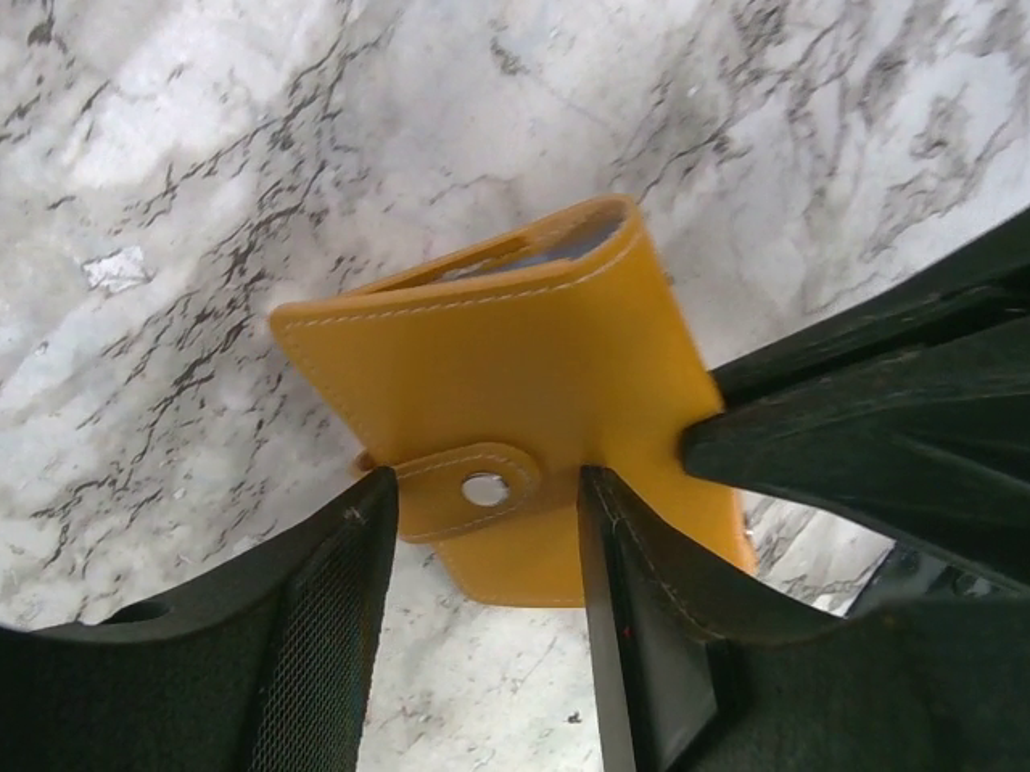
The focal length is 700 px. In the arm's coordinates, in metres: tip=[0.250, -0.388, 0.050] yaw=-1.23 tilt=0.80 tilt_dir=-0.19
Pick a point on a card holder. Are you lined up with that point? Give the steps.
Card holder: pixel (502, 365)
Going straight down, the gripper lands at: (487, 481)
Error right in the picture: about -0.006 m (measured parallel to the ground, though from here the point appears right of the landing spot)
Error up in the picture: about 0.029 m
Picture right, in the arm's axes = (cos(yaw), sin(yaw)) = (cos(-1.23), sin(-1.23)) = (0.334, -0.942)
Picture up, in the arm's axes = (-sin(yaw), cos(yaw)) = (0.942, 0.334)
Move = error right * picture right + error up * picture up = -0.006 * (0.334, -0.942) + 0.029 * (0.942, 0.334) = (0.025, 0.015) m
Target = tip + move = (0.250, -0.388) + (0.025, 0.015) = (0.275, -0.373) m
Length of the move = sqrt(0.025^2 + 0.015^2) = 0.029 m
Lined up (within 0.02 m)? 0.029 >= 0.02, so no
